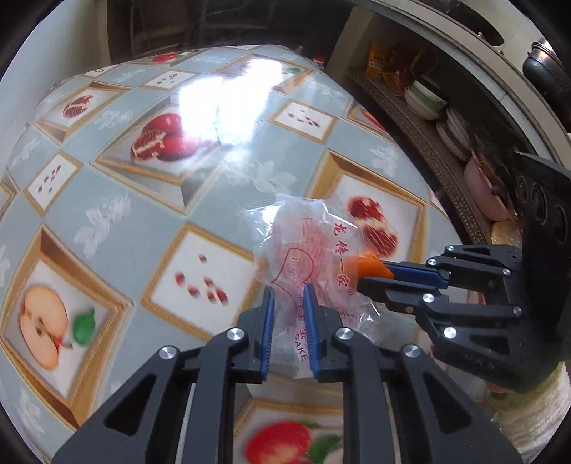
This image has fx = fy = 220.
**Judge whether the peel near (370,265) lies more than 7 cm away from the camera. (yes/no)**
yes

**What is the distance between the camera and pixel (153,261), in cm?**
15.1 cm

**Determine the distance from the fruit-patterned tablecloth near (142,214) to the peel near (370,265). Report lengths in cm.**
19.0 cm

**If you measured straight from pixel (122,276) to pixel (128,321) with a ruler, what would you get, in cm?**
3.6 cm

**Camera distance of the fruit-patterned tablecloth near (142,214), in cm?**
16.3 cm

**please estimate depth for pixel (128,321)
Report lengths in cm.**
12.9 cm

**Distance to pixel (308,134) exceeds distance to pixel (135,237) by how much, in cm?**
9.0 cm

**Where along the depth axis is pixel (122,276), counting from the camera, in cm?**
14.0 cm

